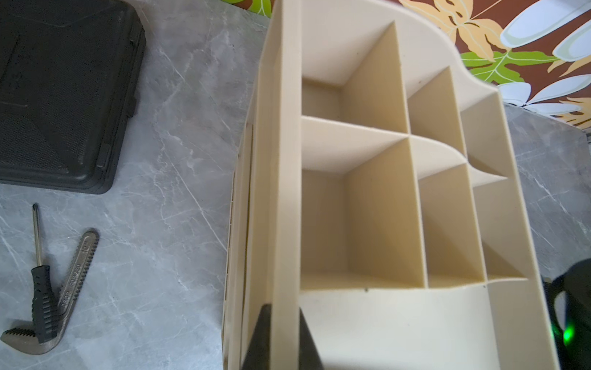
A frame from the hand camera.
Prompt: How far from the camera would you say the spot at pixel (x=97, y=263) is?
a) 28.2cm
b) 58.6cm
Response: a)

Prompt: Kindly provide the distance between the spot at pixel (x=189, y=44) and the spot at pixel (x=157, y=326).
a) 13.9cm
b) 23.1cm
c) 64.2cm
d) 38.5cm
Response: d)

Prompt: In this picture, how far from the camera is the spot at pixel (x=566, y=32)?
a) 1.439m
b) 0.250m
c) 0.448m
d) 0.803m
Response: c)

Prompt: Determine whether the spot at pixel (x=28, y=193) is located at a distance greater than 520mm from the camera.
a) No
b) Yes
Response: a)

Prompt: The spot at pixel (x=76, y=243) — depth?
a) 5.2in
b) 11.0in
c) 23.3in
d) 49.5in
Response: b)

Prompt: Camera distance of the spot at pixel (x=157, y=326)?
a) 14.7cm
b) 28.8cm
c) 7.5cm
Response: b)

